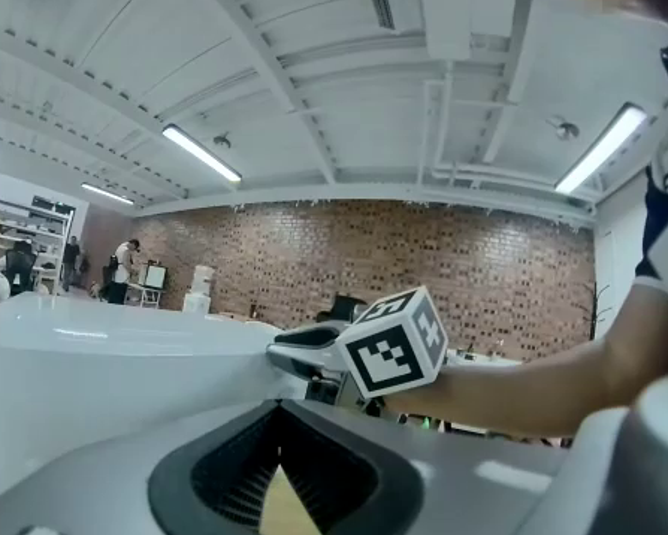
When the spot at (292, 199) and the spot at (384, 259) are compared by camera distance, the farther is the spot at (292, 199).
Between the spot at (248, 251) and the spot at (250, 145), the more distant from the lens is the spot at (248, 251).
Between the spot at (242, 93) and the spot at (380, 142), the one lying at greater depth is the spot at (380, 142).
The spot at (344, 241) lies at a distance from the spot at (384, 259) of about 1.8 feet.
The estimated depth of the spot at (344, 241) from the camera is 9.7 feet.
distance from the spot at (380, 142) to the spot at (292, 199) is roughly 4.7 feet
